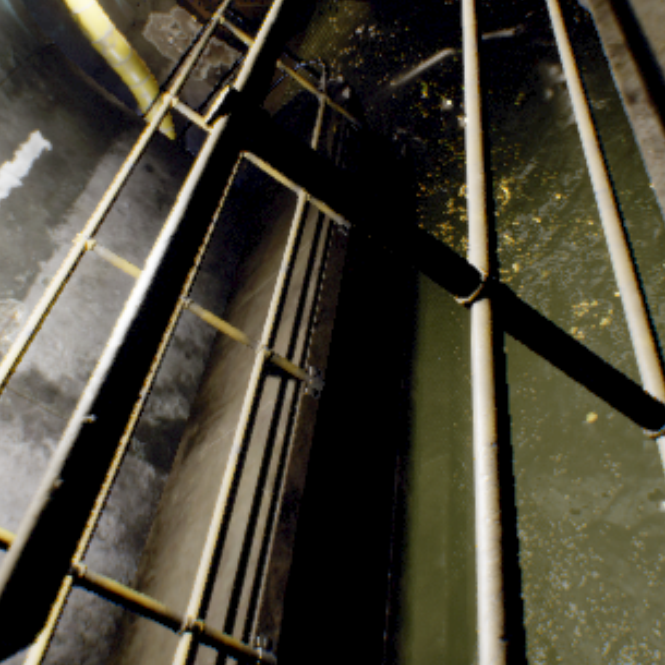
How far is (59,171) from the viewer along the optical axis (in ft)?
15.8

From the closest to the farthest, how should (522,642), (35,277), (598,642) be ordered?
(522,642), (598,642), (35,277)

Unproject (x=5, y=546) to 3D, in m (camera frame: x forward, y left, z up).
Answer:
(2.18, 1.03, -0.65)

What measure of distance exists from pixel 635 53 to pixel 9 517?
3543 mm

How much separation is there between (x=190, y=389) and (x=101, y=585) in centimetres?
243

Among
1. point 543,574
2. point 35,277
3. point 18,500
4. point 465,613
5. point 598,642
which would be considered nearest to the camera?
point 598,642

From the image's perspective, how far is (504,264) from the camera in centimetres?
439

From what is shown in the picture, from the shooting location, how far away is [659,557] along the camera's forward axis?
270cm

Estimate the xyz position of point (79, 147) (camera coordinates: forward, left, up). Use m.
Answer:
(5.09, 1.96, 1.44)

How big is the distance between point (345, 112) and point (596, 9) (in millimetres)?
2437

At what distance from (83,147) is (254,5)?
385 inches

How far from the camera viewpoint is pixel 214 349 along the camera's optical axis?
490 centimetres

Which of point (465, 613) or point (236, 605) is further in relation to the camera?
point (465, 613)

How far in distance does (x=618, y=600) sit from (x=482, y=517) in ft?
7.04

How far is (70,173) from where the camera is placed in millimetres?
4888

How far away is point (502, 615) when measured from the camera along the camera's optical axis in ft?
2.68

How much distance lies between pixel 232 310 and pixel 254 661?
286cm

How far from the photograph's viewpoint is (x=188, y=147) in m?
11.9

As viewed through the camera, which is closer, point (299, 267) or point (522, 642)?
point (522, 642)

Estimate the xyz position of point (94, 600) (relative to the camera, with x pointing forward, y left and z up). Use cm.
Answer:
(370, 125, -136)

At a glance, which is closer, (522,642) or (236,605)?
(522,642)

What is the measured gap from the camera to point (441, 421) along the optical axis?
12.8ft

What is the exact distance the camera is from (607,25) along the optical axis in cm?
279
